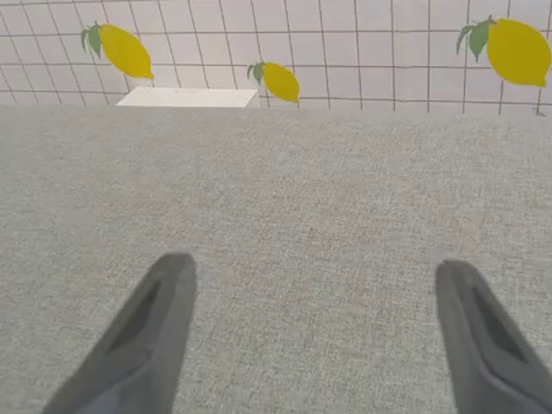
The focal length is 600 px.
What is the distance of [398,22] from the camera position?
31.39 inches

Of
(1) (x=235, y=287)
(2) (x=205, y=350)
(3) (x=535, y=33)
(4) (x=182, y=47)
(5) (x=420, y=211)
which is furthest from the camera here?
(4) (x=182, y=47)

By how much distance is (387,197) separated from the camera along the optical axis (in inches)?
10.34

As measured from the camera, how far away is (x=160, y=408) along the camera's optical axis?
0.09 metres

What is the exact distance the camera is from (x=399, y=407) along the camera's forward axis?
0.17 metres

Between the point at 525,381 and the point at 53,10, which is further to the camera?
the point at 53,10

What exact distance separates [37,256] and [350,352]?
14.5cm

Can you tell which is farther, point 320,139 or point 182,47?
point 182,47

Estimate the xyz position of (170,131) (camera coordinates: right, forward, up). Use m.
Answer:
(-0.060, 0.353, 0.043)

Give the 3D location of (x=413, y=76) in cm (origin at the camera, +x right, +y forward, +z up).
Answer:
(19.3, 83.4, 18.0)

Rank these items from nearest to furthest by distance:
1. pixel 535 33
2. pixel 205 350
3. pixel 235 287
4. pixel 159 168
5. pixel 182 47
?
pixel 205 350, pixel 235 287, pixel 159 168, pixel 535 33, pixel 182 47

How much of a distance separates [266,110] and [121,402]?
0.972 ft

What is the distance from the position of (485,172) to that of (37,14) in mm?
899

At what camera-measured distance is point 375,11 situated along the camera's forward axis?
0.80m

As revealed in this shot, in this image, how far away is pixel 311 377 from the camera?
185 mm

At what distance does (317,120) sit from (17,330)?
193 mm

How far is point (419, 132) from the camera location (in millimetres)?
317

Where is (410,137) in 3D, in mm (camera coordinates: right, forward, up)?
(71, 313, 36)

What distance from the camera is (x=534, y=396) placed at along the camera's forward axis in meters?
0.07

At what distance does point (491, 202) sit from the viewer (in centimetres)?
25.2

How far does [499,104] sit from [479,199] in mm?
616

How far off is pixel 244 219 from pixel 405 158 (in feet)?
0.29

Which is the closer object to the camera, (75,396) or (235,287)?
(75,396)
